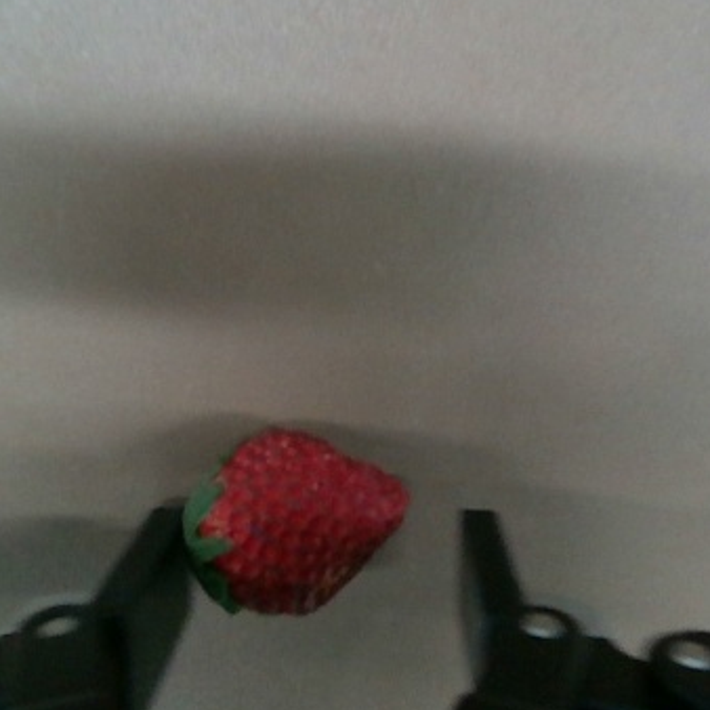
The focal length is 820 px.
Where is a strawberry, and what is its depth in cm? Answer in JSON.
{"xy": [290, 517], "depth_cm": 14.2}
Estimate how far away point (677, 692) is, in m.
0.10
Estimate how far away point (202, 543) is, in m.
0.14
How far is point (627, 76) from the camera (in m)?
0.15
